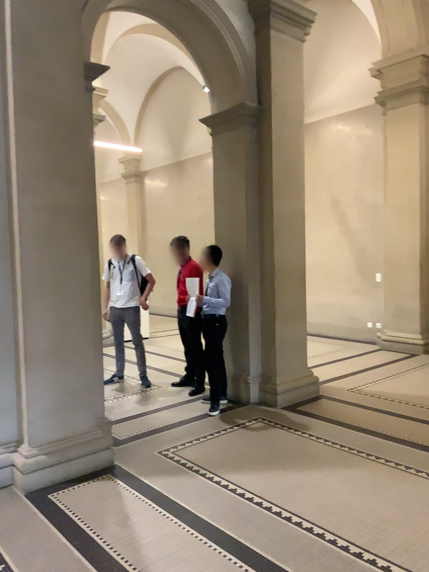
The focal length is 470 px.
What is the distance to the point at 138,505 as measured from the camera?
3.03 meters

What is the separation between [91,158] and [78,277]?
93 cm

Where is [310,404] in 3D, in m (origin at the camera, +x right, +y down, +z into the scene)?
(1.01, 1.29, 4.92)

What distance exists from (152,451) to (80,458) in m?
0.58

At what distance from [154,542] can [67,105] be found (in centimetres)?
299

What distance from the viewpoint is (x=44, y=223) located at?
343cm

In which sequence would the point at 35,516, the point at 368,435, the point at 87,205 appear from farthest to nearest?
1. the point at 368,435
2. the point at 87,205
3. the point at 35,516

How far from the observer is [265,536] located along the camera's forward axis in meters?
2.66

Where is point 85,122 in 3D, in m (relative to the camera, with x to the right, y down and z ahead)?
(-0.98, -1.19, 3.61)

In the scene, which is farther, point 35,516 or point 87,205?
point 87,205

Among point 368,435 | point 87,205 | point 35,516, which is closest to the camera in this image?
point 35,516

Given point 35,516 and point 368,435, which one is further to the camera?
point 368,435

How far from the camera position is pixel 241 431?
427 centimetres

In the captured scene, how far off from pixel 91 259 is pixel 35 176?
2.40 feet

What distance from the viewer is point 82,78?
3.60m

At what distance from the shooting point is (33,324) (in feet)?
11.3

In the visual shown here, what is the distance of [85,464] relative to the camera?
3527mm

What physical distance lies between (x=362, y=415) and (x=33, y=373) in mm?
2957

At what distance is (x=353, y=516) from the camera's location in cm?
284

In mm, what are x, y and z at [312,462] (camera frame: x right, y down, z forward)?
(748, 1378, 3578)

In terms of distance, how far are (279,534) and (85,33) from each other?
3.66 metres

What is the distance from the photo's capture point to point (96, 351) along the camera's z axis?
3732mm
